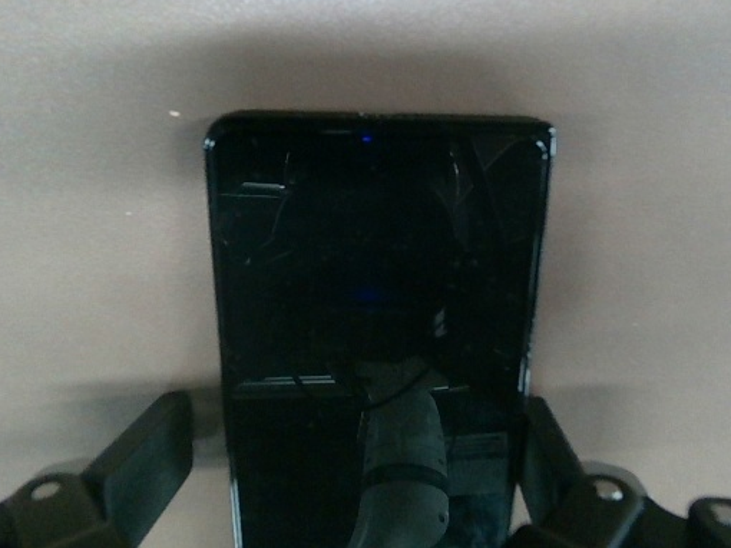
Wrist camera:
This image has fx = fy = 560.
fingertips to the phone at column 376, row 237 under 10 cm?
Yes.
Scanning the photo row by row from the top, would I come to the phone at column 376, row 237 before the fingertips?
Yes.
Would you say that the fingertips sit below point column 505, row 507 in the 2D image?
No.
